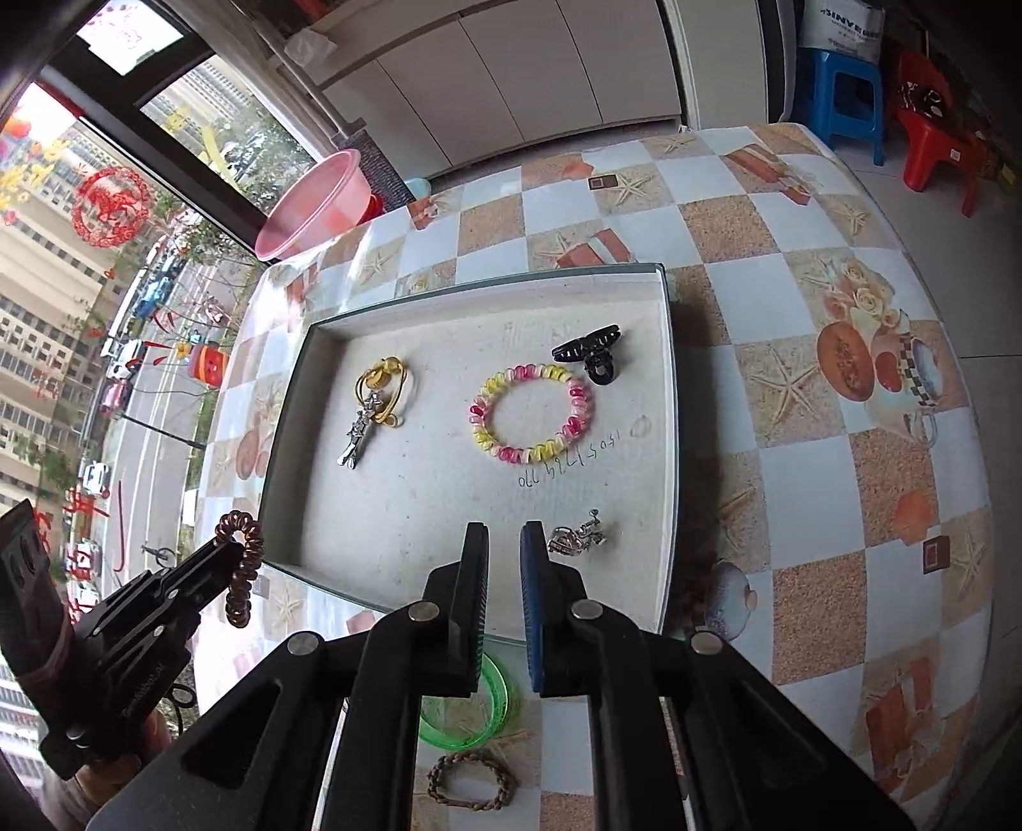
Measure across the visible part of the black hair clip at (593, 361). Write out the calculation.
Actual span ≈ 3.1 cm
Edge pixels: (583, 336), (603, 385)
Apparent span = sqrt((603 - 583)^2 + (385 - 336)^2) = 53 px
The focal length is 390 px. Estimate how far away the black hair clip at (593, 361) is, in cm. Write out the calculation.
Distance = focal length * actual span / apparent span = 390 * 3.1 / 53 = 22.8 cm
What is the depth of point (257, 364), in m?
0.386
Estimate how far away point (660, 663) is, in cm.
6.3
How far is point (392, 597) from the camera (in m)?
0.238
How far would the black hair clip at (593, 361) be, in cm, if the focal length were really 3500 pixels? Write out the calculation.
Distance = focal length * actual span / apparent span = 3500 * 3.1 / 53 = 204.7 cm
